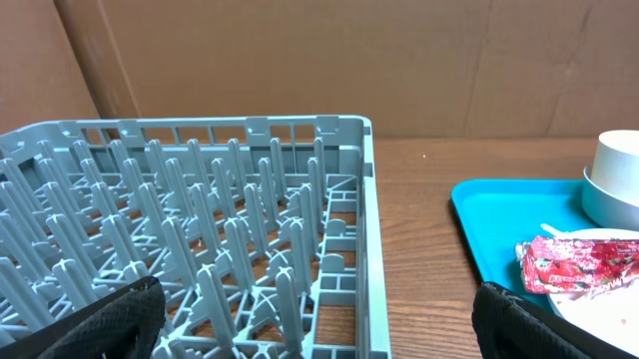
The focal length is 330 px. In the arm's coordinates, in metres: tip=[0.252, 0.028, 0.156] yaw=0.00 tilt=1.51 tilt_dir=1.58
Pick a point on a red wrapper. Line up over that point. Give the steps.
Red wrapper: at (578, 268)
Going straight down, the gripper lands: below the image
Offset right in the image ≈ 0.209 m
Offset up in the image ≈ 0.129 m
Image right, in the arm's axes = (cos(yaw), sin(yaw)) = (cos(0.00), sin(0.00)) = (1.000, 0.000)
Image up, in the arm's axes = (-sin(yaw), cos(yaw)) = (0.000, 1.000)
Move = offset right × image right + offset up × image up = 0.209 × (1.000, 0.000) + 0.129 × (0.000, 1.000) = (0.209, 0.129) m
New position = tip + move = (0.252, 0.028) + (0.209, 0.129) = (0.461, 0.157) m
Distance to move = √(0.209² + 0.129²) = 0.246 m
Lined up to begin with (within 0.02 m)? 0.246 ≥ 0.02, so no
